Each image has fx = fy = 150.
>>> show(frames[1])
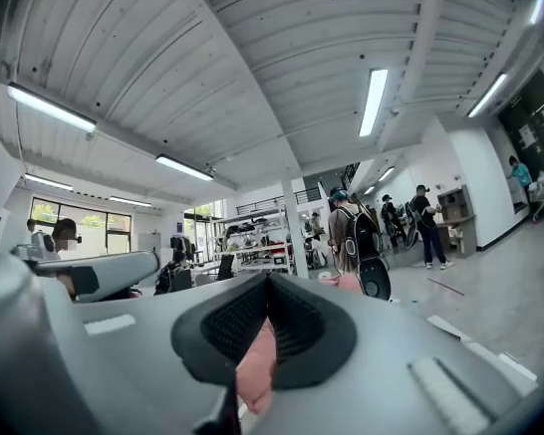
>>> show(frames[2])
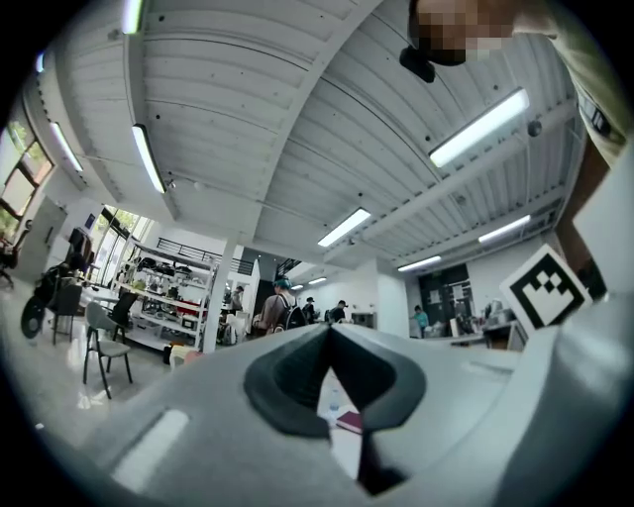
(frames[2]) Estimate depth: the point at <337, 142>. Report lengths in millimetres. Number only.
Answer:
1360
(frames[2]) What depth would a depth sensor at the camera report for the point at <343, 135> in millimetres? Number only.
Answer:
1274
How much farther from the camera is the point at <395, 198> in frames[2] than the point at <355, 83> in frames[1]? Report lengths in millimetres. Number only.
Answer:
731
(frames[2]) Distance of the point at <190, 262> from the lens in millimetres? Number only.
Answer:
2235
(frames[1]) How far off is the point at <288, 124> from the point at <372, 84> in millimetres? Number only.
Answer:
1286
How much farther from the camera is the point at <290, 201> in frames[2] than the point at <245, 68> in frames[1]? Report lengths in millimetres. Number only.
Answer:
1257
